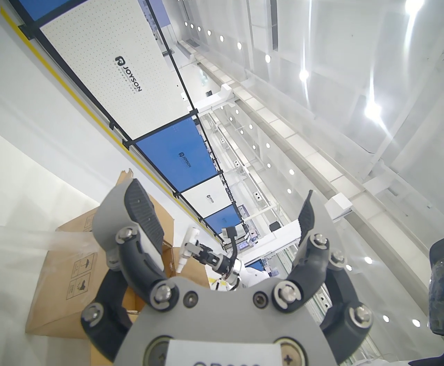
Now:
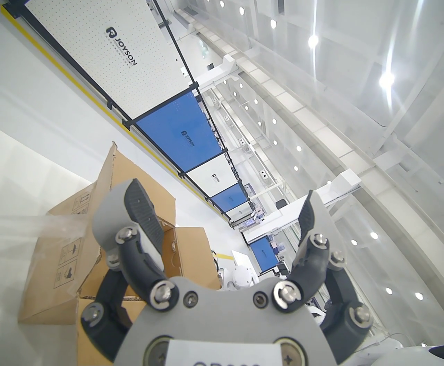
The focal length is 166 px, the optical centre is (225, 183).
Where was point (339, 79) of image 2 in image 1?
[328, 109]
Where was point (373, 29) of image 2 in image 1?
[360, 64]
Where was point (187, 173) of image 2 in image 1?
[182, 193]
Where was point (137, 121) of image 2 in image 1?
[137, 141]
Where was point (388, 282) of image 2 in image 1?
[385, 308]
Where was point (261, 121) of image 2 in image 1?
[255, 145]
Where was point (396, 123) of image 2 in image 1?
[383, 150]
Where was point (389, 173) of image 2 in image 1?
[378, 197]
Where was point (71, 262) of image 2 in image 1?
[84, 275]
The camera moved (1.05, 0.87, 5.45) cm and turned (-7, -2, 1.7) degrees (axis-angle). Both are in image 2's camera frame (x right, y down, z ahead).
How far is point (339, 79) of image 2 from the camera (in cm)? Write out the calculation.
Match in image 1: (328, 109)
Lens distortion: too large to triangulate
Depth ~ 422.7 cm
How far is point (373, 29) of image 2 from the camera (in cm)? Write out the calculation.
Match in image 1: (360, 64)
Lens distortion: too large to triangulate
Depth ~ 288.2 cm
